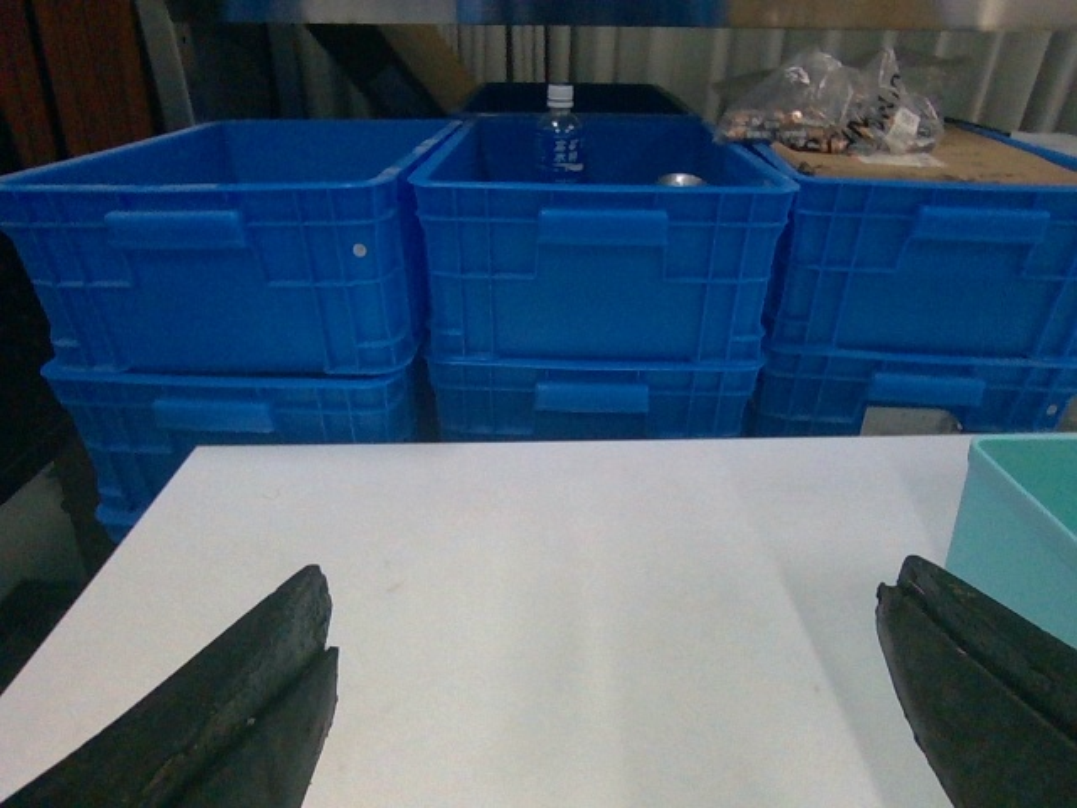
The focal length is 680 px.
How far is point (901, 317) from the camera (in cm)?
63.4
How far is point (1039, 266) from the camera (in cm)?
60.0
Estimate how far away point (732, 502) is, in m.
0.527
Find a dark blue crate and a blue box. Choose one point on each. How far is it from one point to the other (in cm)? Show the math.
Dark blue crate: at (892, 265), depth ≈ 60.8 cm
Blue box: at (623, 268), depth ≈ 57.4 cm
Difference across the image ≈ 24.5 cm
Depth difference = 60.8 - 57.4 = 3.4 cm
Straight-line distance = √(difference across the image² + depth difference²) = √(24.5² + 3.4²) = 24.7 cm
